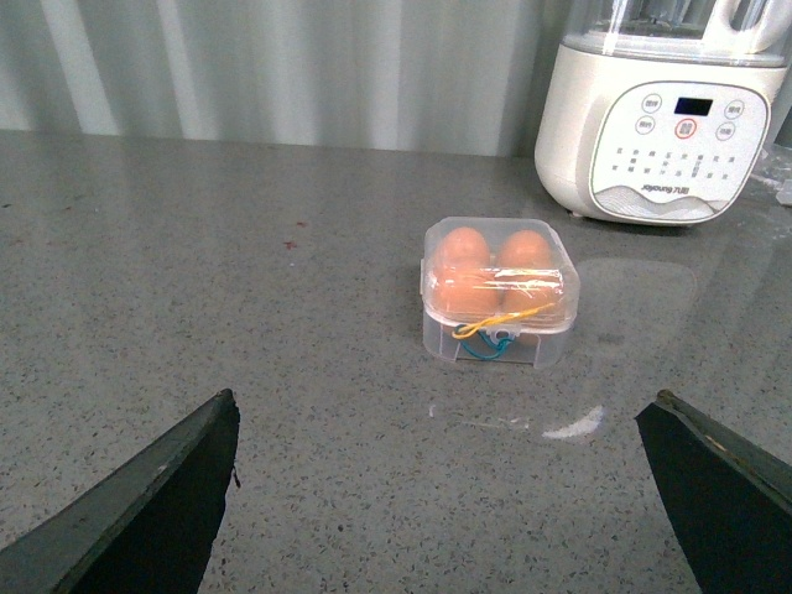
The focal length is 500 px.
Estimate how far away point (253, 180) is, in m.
0.607
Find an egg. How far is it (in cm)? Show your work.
Position in the image: (463, 248)
Edges: (438, 246), (488, 246)
Size in pixels = 488 - 438 = 50 px
True size ~ 3.5 cm
Distance = focal length * true size / size in pixels = 500 * 3.5 / 50 = 35.0 cm
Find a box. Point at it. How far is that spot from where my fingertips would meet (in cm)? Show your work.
Where the fingertips would meet: pixel (438, 408), depth ~ 10.2 cm
Box: pixel (499, 277), depth ~ 30.3 cm
Ahead = object depth - fingertip depth = 30.3 - 10.2 = 20.1 cm
Right of the fingertips ~ 5.5 cm
Down from the fingertips ~ -3.8 cm
Distance = sqrt(ahead**2 + right**2 + down**2) = sqrt(20.1**2 + 5.5**2 + (-3.8)**2) = 21.2 cm
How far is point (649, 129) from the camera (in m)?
0.452
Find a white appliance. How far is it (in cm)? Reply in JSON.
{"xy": [663, 87], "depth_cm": 43.2}
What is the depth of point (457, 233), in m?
0.350
